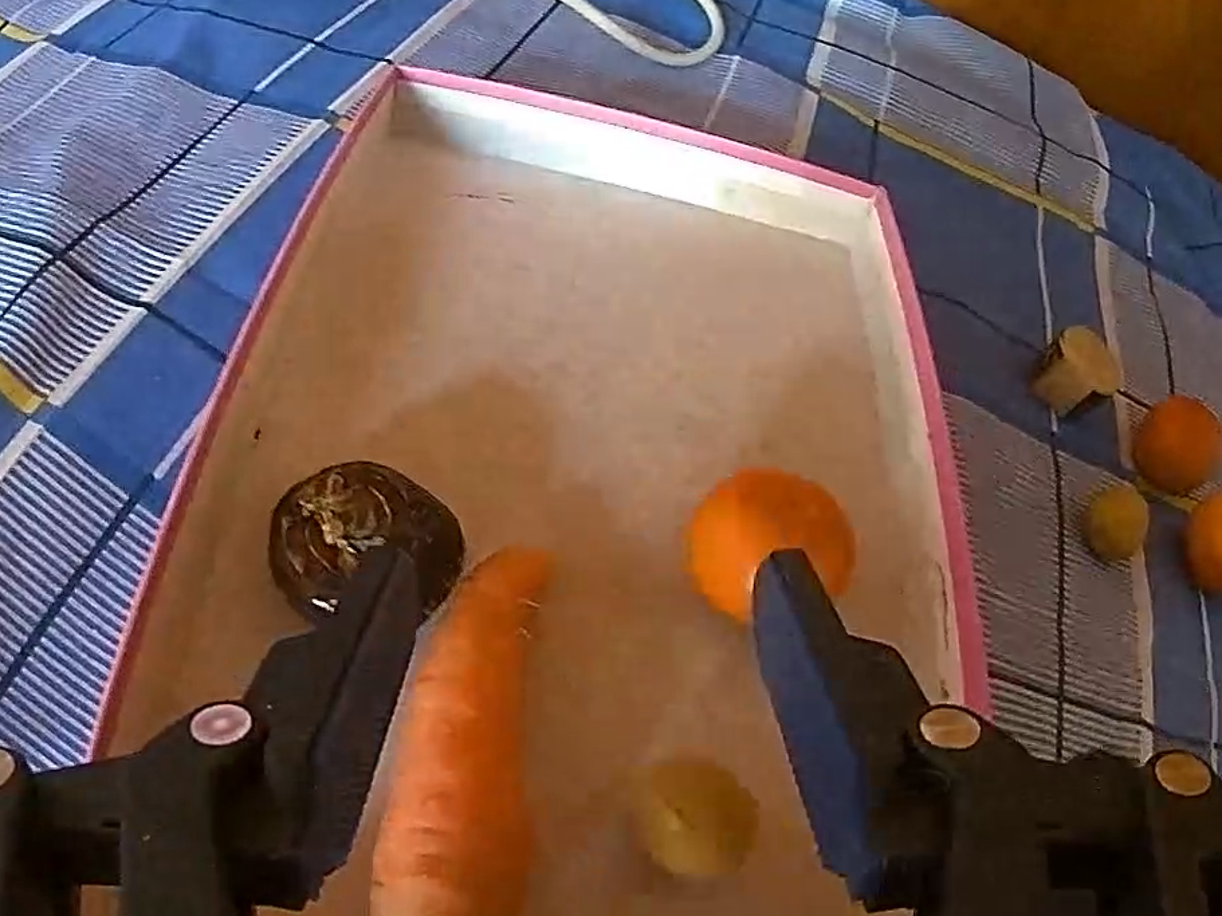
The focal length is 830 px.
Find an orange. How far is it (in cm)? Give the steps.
Pixel: (762, 512)
Endpoints: (688, 565), (844, 513)
Apparent size = √((844 − 688)² + (565 − 513)²) = 164 px
Actual size ≈ 3.9 cm
Depth = focal length × actual size / apparent size = 830 × 3.9 / 164 = 19.7 cm
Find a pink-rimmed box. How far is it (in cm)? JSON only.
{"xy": [546, 306], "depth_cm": 25.7}
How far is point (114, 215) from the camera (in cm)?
25.0
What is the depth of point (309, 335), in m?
0.223
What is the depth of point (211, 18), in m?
0.340
